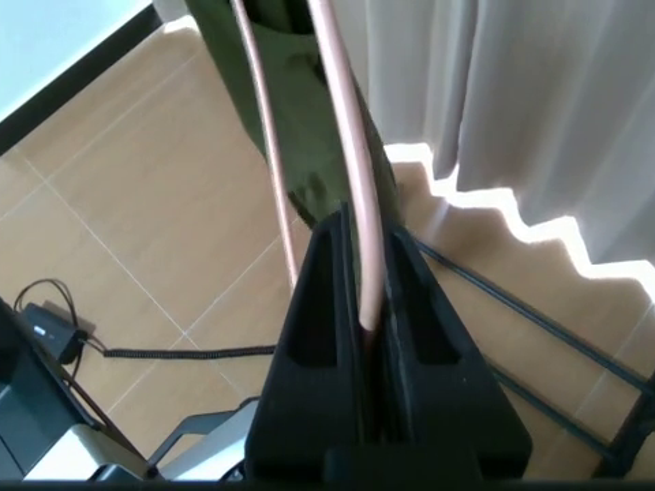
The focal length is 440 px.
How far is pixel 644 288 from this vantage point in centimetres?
96.6

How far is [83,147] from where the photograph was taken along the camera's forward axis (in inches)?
58.76

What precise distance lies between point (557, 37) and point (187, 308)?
1.020 m

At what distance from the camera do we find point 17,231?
141.8 centimetres

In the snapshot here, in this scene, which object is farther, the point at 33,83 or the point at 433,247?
the point at 33,83

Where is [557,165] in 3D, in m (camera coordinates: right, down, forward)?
(0.474, -0.164, 0.913)

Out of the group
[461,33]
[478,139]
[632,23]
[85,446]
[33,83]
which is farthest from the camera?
[33,83]

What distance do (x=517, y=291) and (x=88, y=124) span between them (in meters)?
1.461

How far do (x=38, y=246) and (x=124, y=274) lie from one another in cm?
34.5

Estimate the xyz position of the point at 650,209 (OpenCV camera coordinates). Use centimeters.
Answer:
(62.2, -7.0, 85.0)

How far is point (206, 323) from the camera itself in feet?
3.838

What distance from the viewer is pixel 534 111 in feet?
2.706

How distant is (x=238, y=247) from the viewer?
1.236 metres

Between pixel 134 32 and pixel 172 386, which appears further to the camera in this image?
pixel 134 32

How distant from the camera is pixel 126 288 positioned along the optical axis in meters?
1.259

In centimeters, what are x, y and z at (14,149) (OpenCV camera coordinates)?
(-110.7, -34.0, 156.0)

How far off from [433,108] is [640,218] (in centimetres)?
47.6

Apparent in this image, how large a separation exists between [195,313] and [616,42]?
1.056 metres

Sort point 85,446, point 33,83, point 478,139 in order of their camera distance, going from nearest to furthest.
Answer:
1. point 85,446
2. point 478,139
3. point 33,83

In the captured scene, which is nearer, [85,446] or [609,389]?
[85,446]

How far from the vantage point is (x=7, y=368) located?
0.422 m

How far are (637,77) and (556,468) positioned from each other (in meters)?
0.724

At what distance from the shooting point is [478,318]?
1023 mm
